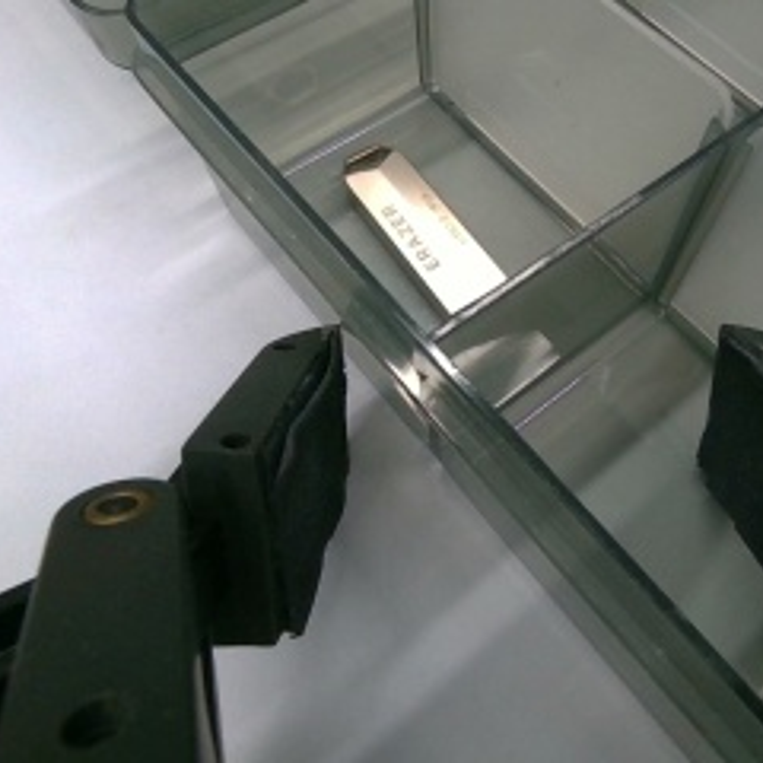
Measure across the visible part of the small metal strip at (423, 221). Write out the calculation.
Real size: about 1.2 cm
Edge pixels: (394, 246), (446, 204)
Size in pixels = sqrt((446 - 394)^2 + (246 - 204)^2) = 67 px
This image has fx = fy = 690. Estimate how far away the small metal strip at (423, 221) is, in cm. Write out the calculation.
Depth = focal length * real size / size in pixels = 690 * 1.2 / 67 = 12.4 cm
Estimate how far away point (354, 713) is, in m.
0.092
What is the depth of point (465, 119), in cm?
13.4
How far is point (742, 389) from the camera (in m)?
0.082
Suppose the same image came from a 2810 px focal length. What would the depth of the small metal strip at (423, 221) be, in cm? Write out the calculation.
Depth = focal length * real size / size in pixels = 2810 * 1.2 / 67 = 50.3 cm
